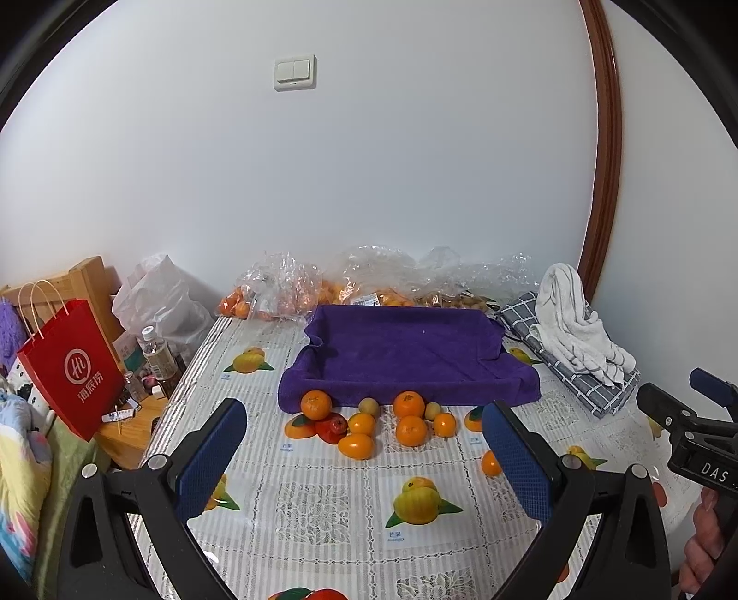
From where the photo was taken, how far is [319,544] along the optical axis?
21.7cm

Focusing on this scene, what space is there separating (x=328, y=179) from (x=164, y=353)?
1.635 feet

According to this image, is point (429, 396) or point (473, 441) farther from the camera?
point (429, 396)

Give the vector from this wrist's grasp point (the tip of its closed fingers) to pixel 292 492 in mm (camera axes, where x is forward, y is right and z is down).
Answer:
(138, -81, 157)

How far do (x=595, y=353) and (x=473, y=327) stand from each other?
0.835 feet

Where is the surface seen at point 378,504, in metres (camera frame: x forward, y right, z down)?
(0.261, 0.015, 0.199)

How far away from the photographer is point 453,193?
22.17 inches

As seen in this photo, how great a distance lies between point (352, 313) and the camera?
1.763 ft

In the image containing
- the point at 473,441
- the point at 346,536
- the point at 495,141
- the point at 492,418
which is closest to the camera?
the point at 492,418

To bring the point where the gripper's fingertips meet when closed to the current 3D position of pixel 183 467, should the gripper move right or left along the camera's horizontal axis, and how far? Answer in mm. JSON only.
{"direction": "left", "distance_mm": 52}

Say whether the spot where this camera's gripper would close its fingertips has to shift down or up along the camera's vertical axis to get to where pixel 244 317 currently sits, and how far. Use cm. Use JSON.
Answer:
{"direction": "up", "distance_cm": 4.1}

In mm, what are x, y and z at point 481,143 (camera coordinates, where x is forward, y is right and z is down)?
(500, 259, -390)

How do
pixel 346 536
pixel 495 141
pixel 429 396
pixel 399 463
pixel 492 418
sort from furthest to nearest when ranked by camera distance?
pixel 495 141 → pixel 429 396 → pixel 399 463 → pixel 346 536 → pixel 492 418

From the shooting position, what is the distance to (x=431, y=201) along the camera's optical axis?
573 mm

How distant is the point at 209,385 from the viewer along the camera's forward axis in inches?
15.58

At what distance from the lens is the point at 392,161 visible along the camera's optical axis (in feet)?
1.732

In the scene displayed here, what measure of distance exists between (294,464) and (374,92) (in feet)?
2.183

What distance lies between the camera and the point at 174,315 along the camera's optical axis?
0.534 meters

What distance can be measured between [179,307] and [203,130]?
413mm

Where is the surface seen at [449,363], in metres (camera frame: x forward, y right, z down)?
(0.456, 0.142, 0.073)

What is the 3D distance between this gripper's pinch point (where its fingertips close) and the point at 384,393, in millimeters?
255

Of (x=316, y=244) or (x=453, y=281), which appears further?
(x=316, y=244)

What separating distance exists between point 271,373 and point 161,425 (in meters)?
0.202

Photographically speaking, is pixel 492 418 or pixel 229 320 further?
pixel 229 320

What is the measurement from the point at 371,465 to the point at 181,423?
0.272 m

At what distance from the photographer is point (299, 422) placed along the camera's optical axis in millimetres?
356

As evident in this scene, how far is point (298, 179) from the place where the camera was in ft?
1.780
